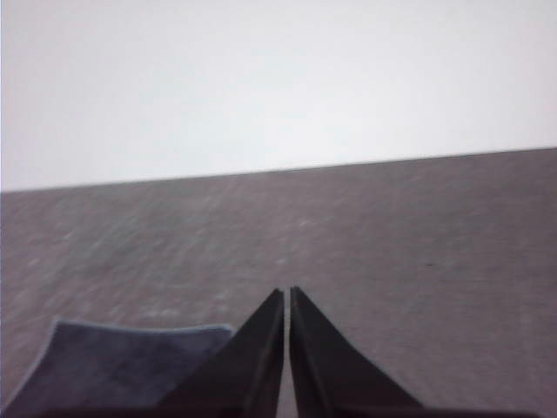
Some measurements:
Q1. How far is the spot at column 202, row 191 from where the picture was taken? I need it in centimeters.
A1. 75.2

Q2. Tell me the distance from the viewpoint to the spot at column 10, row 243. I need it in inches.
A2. 28.1

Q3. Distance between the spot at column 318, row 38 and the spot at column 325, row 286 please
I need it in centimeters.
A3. 39.3

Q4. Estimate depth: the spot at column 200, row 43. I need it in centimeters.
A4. 66.4

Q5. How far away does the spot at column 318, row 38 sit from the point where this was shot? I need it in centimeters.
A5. 62.6

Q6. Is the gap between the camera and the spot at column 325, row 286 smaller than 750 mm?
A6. Yep

